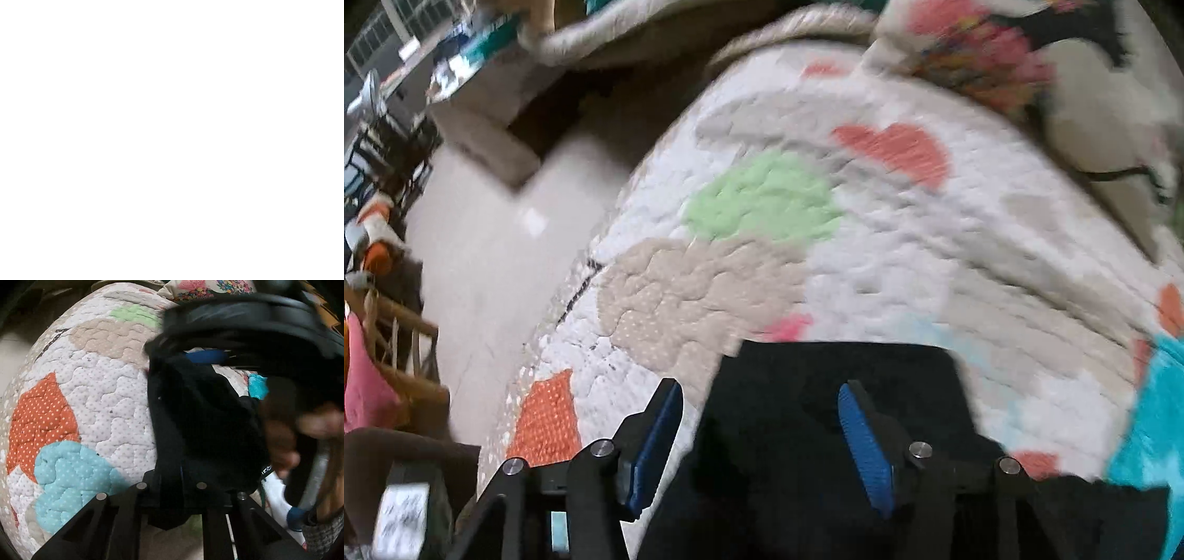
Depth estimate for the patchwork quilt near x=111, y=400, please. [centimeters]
approximately 11.2 cm
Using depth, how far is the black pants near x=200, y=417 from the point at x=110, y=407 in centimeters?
approximately 9.6 cm
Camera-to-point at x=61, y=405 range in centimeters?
approximately 8.4 cm
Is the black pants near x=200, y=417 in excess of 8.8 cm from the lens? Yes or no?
yes
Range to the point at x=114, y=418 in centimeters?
approximately 11.0 cm
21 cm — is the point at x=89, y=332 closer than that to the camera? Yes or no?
yes
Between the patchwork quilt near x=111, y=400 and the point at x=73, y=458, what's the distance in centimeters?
approximately 6.2 cm
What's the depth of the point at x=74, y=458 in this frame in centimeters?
approximately 8.0 cm
